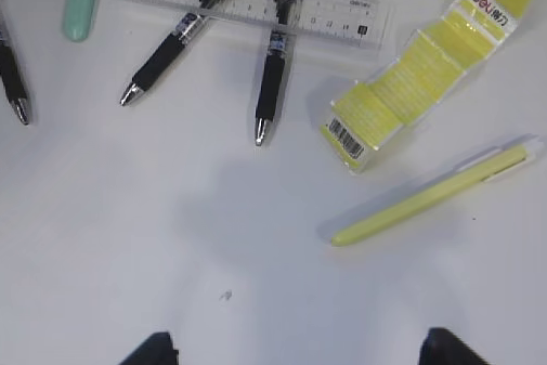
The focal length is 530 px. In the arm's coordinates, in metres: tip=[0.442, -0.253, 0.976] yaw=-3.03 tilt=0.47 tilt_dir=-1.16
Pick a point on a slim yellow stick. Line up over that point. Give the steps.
Slim yellow stick: at (438, 194)
Spot straight below the gripper: (336, 284)
Gap right in the picture ≈ 0.057 m
Gap up in the picture ≈ 0.050 m
Picture right, in the arm's axes = (cos(yaw), sin(yaw)) = (cos(-3.03), sin(-3.03)) = (-0.994, -0.111)
Picture up, in the arm's axes = (-sin(yaw), cos(yaw)) = (0.111, -0.994)
Move = gap right · picture right + gap up · picture up = 0.057 · (-0.994, -0.111) + 0.050 · (0.111, -0.994) = (-0.051, -0.056) m
New position = tip + move = (0.442, -0.253) + (-0.051, -0.056) = (0.391, -0.309) m
Length of the move = √((-0.051)² + (-0.056)²) = 0.076 m
Lined up to begin with (within 0.02 m)? 0.076 ≥ 0.02, so no
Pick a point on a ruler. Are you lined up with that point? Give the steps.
Ruler: at (308, 11)
Spot straight below the gripper: (336, 284)
Gap right in the picture ≈ -0.016 m
Gap up in the picture ≈ 0.163 m
Picture right, in the arm's axes = (cos(yaw), sin(yaw)) = (cos(-3.03), sin(-3.03)) = (-0.994, -0.111)
Picture up, in the arm's axes = (-sin(yaw), cos(yaw)) = (0.111, -0.994)
Move = gap right · picture right + gap up · picture up = -0.016 · (-0.994, -0.111) + 0.163 · (0.111, -0.994) = (0.034, -0.160) m
New position = tip + move = (0.442, -0.253) + (0.034, -0.160) = (0.476, -0.413) m
Length of the move = √(0.034² + (-0.160)²) = 0.164 m
Lined up (within 0.02 m)? 0.164 ≥ 0.02, so no
